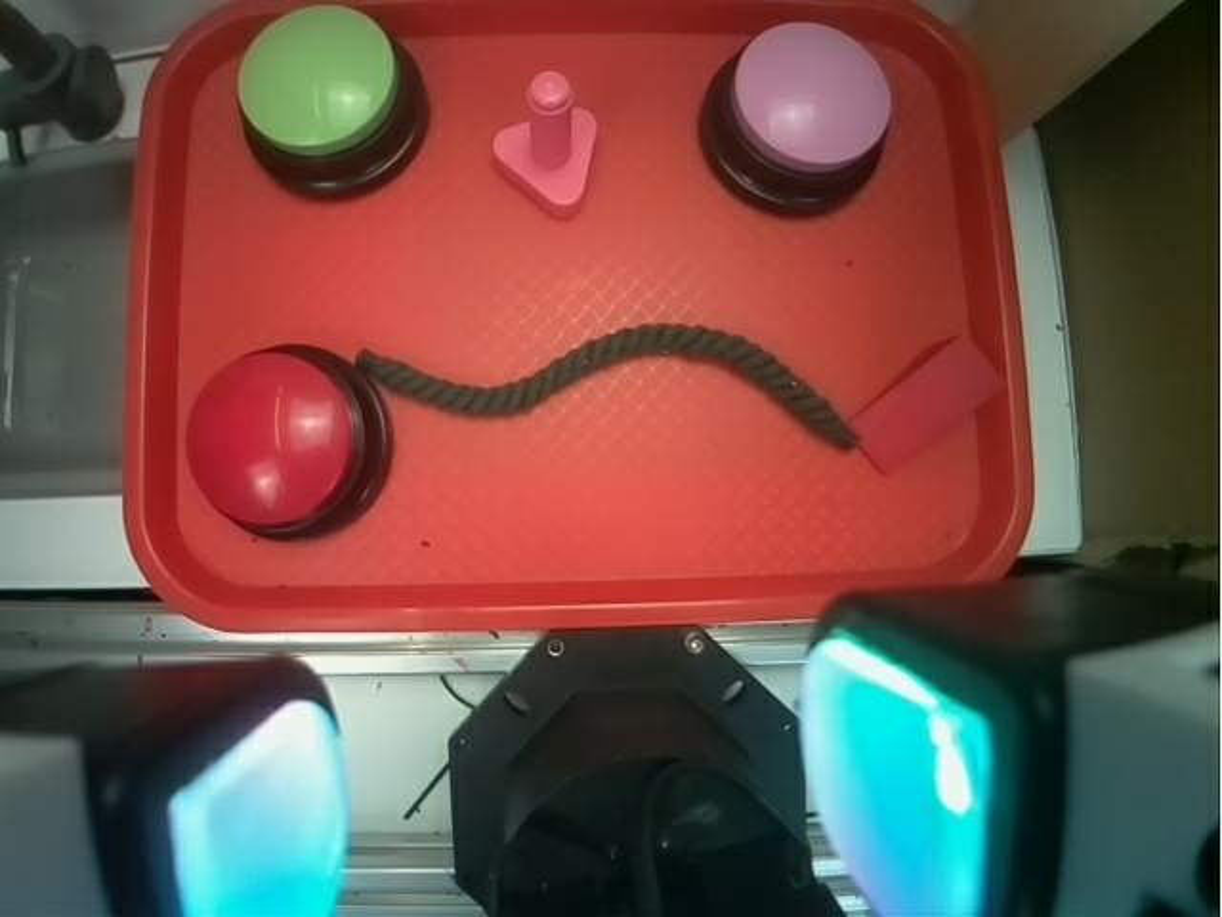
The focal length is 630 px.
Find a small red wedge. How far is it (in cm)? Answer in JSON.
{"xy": [930, 404], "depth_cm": 28.2}
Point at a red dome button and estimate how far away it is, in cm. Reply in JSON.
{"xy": [277, 436], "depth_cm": 25.3}
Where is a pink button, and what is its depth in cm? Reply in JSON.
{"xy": [810, 96], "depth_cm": 26.6}
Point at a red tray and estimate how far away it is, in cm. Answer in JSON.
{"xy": [573, 554], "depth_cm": 28.8}
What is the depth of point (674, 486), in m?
0.291
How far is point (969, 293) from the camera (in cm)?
29.9
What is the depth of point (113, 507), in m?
0.294
